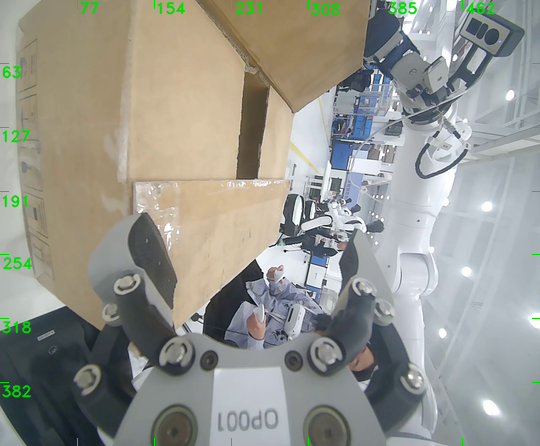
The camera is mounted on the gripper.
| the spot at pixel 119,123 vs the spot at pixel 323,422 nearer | The spot at pixel 323,422. |
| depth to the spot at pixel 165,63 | 11.3 centimeters. |
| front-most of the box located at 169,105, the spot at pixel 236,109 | The box located at 169,105. |
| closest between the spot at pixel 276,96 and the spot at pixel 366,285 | The spot at pixel 366,285. |
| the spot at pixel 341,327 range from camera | 6.8 centimeters. |
